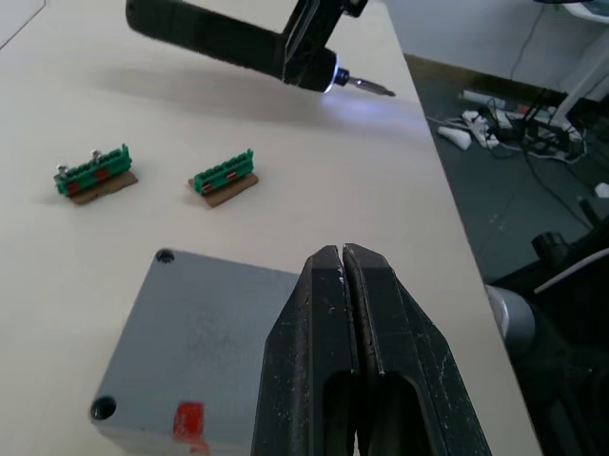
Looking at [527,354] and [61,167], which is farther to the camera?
[527,354]

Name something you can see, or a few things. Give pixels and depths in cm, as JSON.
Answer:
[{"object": "flat lid", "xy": [205, 328], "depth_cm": 13.9}]

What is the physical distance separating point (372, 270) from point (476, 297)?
0.627 feet

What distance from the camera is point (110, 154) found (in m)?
0.236

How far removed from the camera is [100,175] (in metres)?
0.232

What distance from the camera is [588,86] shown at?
1513mm

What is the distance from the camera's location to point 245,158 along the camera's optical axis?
25.5cm

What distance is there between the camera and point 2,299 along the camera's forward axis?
178 millimetres

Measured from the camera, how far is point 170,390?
123mm

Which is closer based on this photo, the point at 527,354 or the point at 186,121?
the point at 186,121

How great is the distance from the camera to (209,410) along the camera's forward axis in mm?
121

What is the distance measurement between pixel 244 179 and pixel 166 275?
124 mm

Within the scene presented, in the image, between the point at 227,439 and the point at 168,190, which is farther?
the point at 168,190

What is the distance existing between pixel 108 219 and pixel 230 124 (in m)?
0.116

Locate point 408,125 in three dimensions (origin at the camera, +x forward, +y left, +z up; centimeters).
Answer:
(33.8, -9.3, 9.2)

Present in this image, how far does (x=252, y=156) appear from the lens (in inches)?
10.95

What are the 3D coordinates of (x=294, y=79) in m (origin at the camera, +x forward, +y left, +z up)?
(0.299, 0.009, 0.118)
